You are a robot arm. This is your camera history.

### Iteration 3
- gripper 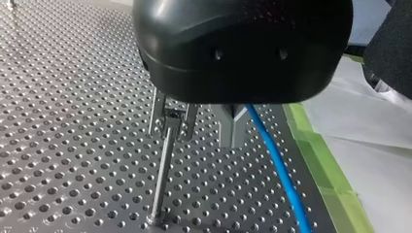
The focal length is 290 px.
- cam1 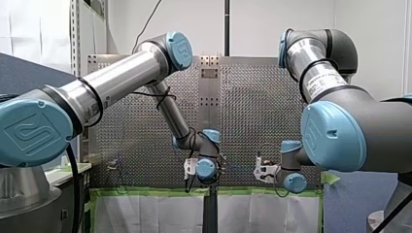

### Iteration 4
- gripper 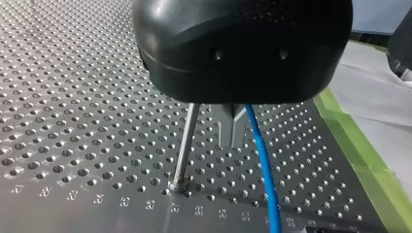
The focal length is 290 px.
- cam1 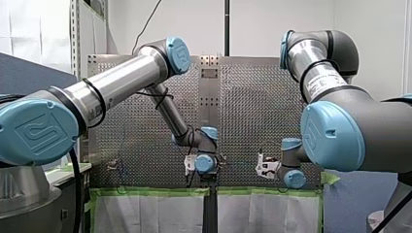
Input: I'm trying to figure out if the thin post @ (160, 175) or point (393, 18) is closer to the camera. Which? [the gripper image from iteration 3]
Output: Looks like the thin post @ (160, 175).
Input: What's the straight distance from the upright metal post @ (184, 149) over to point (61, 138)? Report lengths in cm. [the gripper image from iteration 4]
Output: Close to 12.6 centimeters.
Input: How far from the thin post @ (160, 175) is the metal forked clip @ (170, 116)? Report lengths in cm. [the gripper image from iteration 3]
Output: Around 6.2 centimeters.
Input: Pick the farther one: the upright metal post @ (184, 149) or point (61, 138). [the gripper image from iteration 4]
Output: It would be point (61, 138).
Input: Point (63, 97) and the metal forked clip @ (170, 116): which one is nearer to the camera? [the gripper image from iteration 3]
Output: It's the metal forked clip @ (170, 116).
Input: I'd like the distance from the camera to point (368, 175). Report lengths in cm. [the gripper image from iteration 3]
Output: Its depth is about 41.3 centimeters.
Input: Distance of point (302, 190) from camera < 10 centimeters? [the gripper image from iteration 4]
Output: no
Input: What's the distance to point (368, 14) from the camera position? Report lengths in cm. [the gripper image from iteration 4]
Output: 87.2 centimeters from the camera.
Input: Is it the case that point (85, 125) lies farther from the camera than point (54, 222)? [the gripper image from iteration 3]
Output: yes
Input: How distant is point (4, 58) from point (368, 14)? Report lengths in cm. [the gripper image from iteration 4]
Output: Estimated: 91.7 centimeters.
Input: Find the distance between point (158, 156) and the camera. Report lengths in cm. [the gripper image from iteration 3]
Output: Maybe 35.2 centimeters.
